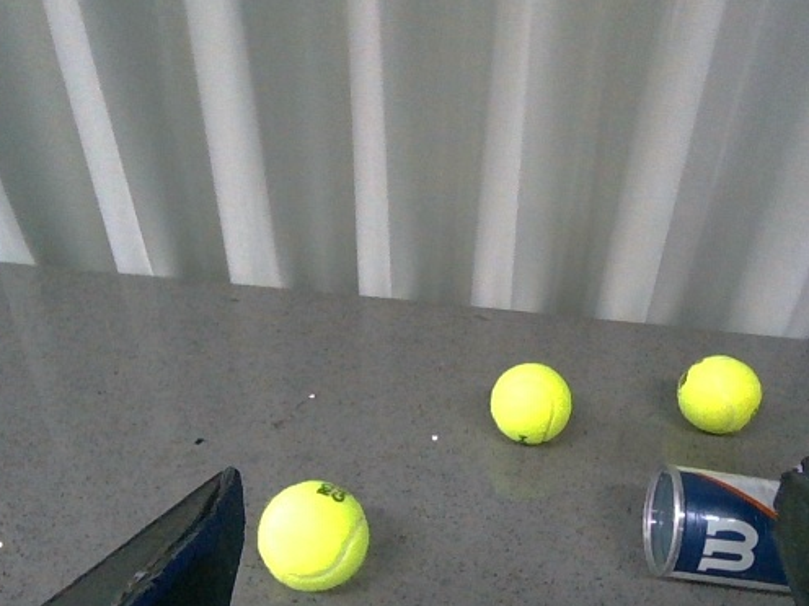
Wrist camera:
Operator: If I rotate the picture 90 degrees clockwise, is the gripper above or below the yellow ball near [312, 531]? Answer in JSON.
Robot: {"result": "below"}
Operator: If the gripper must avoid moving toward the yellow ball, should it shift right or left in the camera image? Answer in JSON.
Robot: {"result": "right"}
